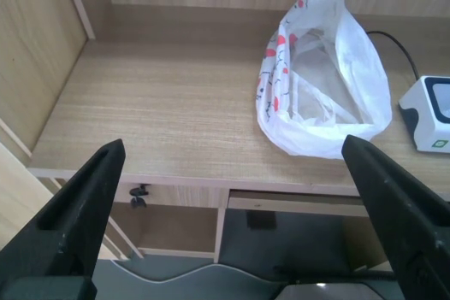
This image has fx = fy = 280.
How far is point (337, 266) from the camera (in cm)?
104.4
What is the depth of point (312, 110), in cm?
49.6
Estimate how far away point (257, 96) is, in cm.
48.0
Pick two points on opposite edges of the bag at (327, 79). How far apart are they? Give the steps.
True size ≈ 20.6 cm
Edges: (258, 79), (387, 79)
Size in pixels = 387 - 258 = 129 px
